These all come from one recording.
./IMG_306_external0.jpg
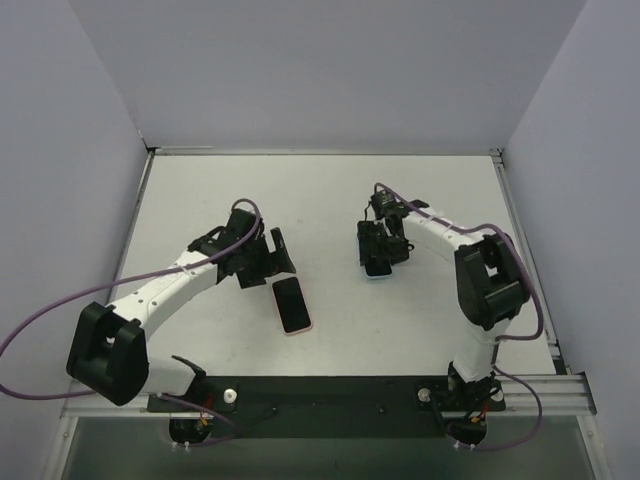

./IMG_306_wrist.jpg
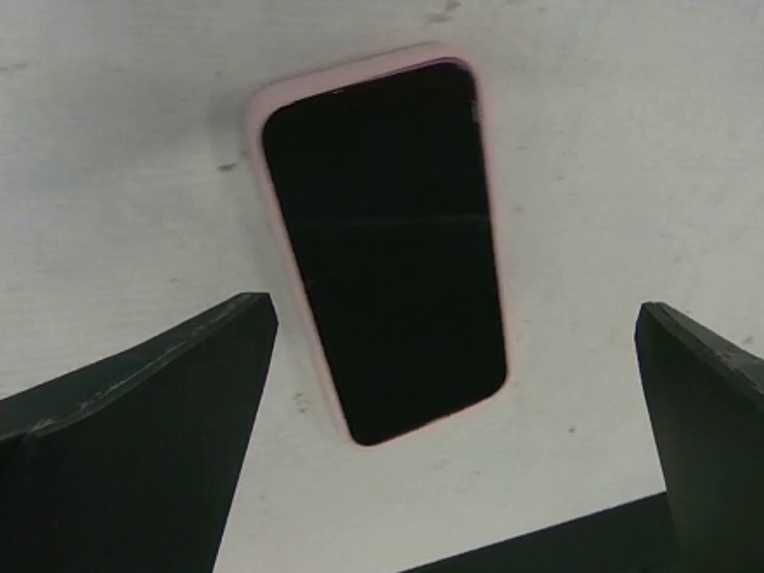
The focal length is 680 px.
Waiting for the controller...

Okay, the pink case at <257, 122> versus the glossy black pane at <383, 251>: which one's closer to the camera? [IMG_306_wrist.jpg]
pink case

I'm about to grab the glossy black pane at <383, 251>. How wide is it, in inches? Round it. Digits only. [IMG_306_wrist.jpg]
3

